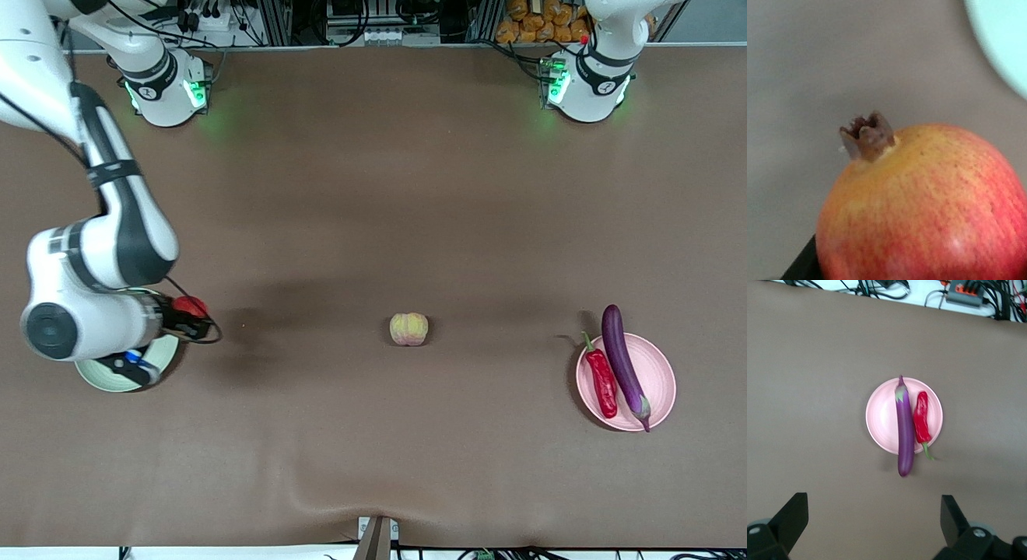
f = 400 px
<question>From the camera, how far is the red-orange fruit at column 924, row 233?</question>
<answer>11.8 centimetres.</answer>
<question>So how far away from us is the point at column 933, row 212 in this picture?</question>
<answer>11.9 centimetres.</answer>
<question>Estimate the camera's range to the point at column 909, row 172.</question>
<answer>12.8 centimetres.</answer>
<question>Give me the depth of the point at column 860, row 80.</question>
<answer>26.5 centimetres.</answer>
<question>What's the camera's distance to the point at column 950, row 149?</question>
<answer>13.3 centimetres.</answer>
